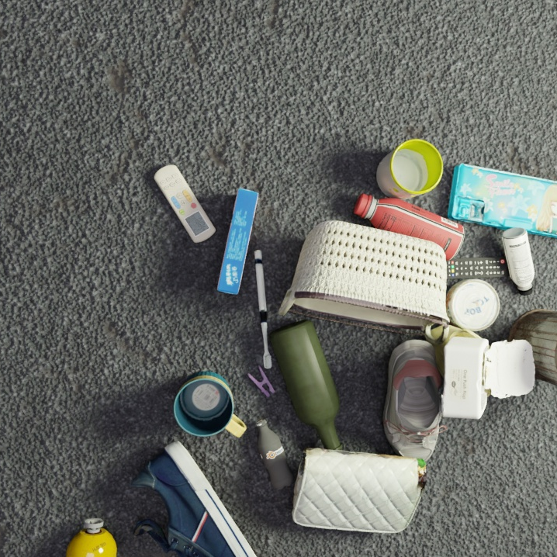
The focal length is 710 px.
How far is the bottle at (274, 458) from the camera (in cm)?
110.7
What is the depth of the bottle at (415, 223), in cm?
113.6
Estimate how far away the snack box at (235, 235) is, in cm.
106.9
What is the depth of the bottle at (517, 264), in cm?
117.6
